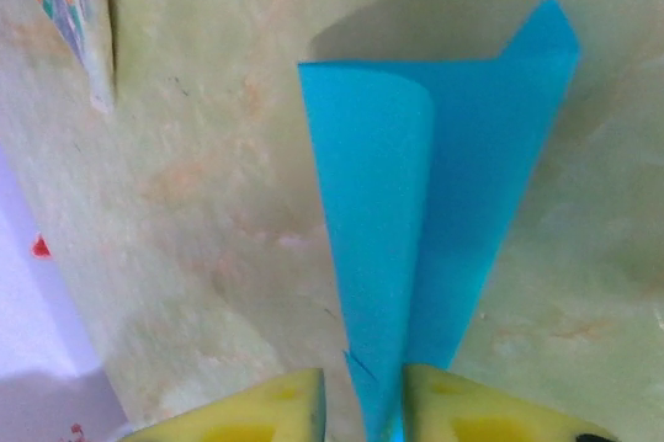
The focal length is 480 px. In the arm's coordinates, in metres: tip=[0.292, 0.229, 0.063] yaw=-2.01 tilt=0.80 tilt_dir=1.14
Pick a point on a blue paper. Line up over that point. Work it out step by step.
Blue paper: pixel (426, 148)
Spot straight below the gripper: (501, 279)
Error right in the picture ≈ -0.017 m
Error up in the picture ≈ 0.035 m
Picture right, in the arm's axes = (cos(yaw), sin(yaw)) = (cos(-2.01), sin(-2.01)) = (-0.425, -0.905)
Picture up, in the arm's axes = (-sin(yaw), cos(yaw)) = (0.905, -0.425)
Move = error right * picture right + error up * picture up = -0.017 * (-0.425, -0.905) + 0.035 * (0.905, -0.425) = (0.039, 0.001) m
Goal = tip + move = (0.292, 0.229) + (0.039, 0.001) = (0.331, 0.230) m
Length of the move = sqrt(0.039^2 + 0.001^2) = 0.039 m
Lined up to begin with (within 0.02 m)? 0.039 >= 0.02, so no
